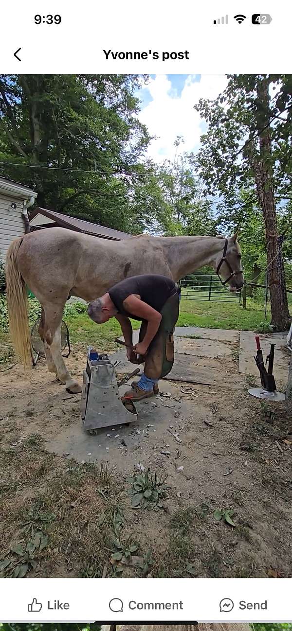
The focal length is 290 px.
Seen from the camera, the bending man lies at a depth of 2.28 metres.
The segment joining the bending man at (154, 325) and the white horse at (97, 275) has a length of 1.03 metres.
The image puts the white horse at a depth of 2.98 metres.
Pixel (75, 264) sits 2.91 metres from the camera.
